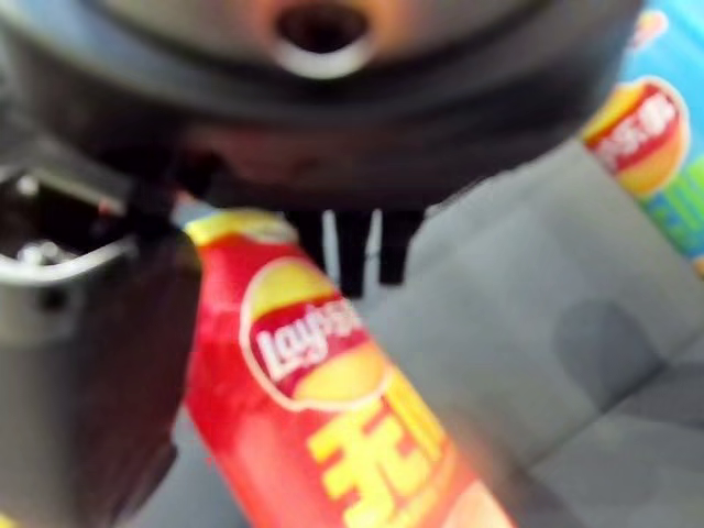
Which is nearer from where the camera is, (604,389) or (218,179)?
(218,179)

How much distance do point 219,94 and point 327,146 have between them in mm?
17

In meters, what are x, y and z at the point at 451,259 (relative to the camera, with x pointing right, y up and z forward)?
(0.088, 0.014, 0.290)

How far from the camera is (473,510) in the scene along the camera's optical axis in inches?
2.95

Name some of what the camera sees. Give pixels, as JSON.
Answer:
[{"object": "red can", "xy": [320, 406]}]

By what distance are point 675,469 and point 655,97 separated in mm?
182

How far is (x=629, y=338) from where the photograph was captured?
0.856 feet

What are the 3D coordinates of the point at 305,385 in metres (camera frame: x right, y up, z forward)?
(-0.010, -0.025, 0.075)

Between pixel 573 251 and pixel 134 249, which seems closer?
pixel 134 249

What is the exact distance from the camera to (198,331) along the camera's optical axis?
7.5cm

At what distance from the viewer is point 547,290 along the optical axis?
27.6cm

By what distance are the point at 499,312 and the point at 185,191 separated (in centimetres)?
26.9

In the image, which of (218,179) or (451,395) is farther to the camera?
(451,395)

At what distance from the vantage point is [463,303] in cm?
28.0

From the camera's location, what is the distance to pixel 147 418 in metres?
0.070

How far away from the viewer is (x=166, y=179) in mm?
58

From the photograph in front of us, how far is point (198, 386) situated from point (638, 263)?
0.339 meters

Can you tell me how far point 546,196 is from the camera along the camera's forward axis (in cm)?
29.5
